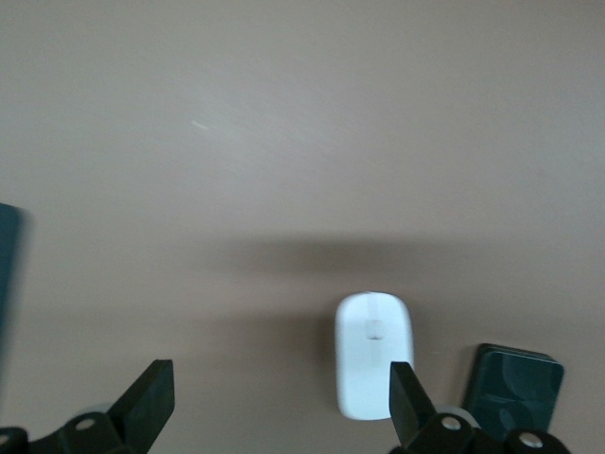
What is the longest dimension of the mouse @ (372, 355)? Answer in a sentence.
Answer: The span of the mouse @ (372, 355) along its longest direction is 11.5 cm.
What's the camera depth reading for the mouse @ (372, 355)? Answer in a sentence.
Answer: The estimated depth of the mouse @ (372, 355) from the camera is 31.2 cm.
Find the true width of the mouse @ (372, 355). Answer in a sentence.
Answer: For the mouse @ (372, 355), the width is 6.9 cm.
